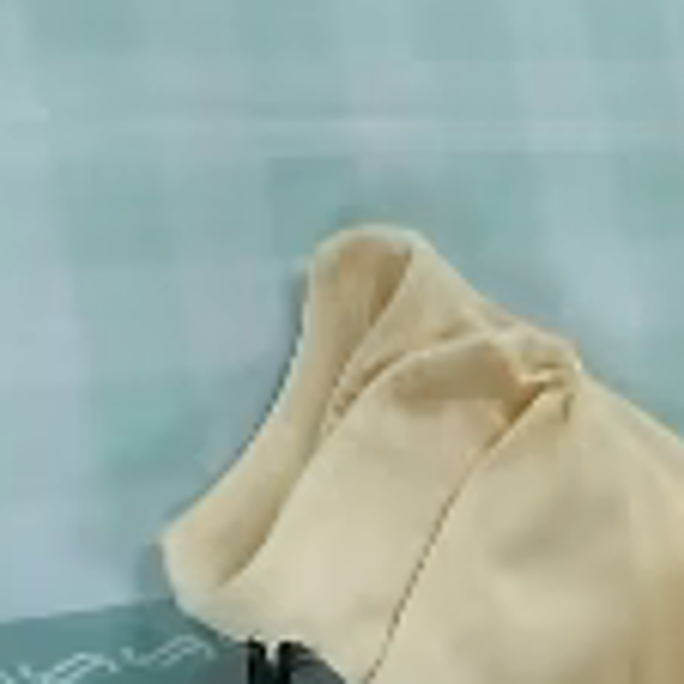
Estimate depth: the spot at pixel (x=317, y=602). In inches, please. 19.5 inches.
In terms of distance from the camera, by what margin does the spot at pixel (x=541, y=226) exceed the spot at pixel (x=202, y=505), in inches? by 3.3 inches
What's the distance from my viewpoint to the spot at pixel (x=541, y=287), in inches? Depth: 22.4 inches.
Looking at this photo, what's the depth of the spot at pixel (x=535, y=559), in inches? I'd say 20.8 inches.
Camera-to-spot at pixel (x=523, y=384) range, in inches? 21.3 inches, roughly.
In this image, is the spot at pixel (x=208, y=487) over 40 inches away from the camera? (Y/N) N
